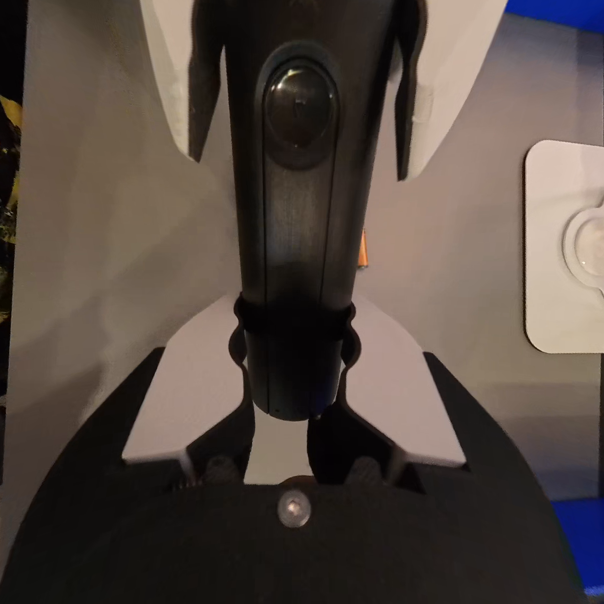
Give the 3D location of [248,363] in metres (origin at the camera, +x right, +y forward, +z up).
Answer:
(-0.025, 0.127, -0.029)

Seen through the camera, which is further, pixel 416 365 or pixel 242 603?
pixel 416 365

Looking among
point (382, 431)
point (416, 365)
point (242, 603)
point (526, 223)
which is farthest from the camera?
point (526, 223)

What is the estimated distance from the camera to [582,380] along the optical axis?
309 millimetres

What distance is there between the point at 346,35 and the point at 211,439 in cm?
9.6

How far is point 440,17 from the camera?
0.225 feet

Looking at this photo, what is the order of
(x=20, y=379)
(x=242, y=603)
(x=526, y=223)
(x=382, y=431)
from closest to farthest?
(x=242, y=603) < (x=382, y=431) < (x=20, y=379) < (x=526, y=223)

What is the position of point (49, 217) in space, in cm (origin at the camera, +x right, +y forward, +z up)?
(-20.7, 22.6, 6.8)

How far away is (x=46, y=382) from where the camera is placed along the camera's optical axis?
21.6 cm

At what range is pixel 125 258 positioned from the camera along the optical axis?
0.234m

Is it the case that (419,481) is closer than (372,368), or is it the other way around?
(419,481)

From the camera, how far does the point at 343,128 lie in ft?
0.242

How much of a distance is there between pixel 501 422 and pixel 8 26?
62.6cm

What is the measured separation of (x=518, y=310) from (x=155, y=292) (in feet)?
1.176

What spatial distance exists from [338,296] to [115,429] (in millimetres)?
76

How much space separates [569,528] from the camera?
24.5 cm

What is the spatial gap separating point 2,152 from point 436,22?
1.047 feet

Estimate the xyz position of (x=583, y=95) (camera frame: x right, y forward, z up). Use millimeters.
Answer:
(313, 332, 230)

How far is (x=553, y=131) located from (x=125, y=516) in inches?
18.38

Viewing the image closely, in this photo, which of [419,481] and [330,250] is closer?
[419,481]

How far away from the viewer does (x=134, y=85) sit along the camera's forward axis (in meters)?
0.246

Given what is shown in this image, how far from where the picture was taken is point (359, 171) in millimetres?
82

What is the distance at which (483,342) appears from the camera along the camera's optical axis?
290mm
